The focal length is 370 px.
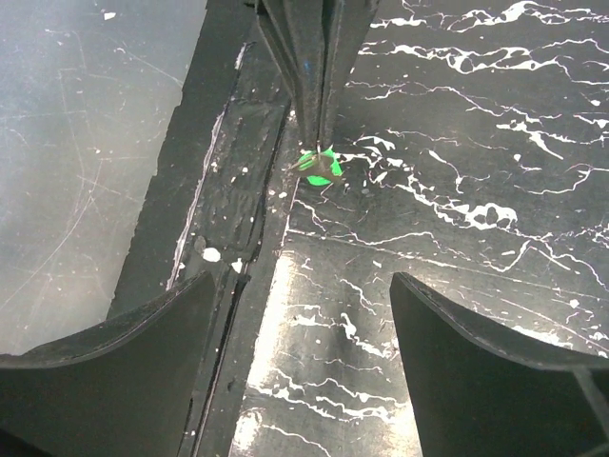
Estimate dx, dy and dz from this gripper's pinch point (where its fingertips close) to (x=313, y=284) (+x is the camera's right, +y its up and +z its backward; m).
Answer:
(0.009, -0.028, -0.193)

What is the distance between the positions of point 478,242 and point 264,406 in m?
0.238

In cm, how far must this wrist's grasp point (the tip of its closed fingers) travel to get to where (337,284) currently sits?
19.5

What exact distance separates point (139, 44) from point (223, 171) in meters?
0.195

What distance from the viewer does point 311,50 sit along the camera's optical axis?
6.50 inches

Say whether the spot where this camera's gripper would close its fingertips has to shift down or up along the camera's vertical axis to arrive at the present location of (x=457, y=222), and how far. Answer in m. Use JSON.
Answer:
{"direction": "up", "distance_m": 0.029}

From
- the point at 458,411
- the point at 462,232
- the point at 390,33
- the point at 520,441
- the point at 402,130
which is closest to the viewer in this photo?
the point at 520,441

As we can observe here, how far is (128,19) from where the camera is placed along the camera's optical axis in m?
0.437

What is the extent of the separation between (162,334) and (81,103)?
1.397 ft

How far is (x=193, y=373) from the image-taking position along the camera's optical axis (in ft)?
0.402

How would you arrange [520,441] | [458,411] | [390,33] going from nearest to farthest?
[520,441] < [458,411] < [390,33]

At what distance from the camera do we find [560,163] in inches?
13.27

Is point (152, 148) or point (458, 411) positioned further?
point (152, 148)

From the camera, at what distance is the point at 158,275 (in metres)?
0.362

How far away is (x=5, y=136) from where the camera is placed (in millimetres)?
424

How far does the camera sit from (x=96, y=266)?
37.4 centimetres

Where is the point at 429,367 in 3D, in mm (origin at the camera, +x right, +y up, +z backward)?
(35, -38, -105)

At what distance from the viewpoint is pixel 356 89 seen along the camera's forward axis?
1.243ft

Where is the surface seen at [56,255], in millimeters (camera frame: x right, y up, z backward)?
(-257, -24, -382)

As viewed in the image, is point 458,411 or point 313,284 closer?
point 458,411

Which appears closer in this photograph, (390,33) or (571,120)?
(571,120)

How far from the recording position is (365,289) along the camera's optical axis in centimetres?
33.5

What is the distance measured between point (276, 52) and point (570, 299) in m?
0.306

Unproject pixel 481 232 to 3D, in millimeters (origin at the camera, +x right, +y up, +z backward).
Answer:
(158, 0, -333)

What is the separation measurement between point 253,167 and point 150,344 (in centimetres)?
30.4

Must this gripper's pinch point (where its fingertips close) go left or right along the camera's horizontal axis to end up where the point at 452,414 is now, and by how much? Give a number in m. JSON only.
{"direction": "right", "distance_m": 0.037}
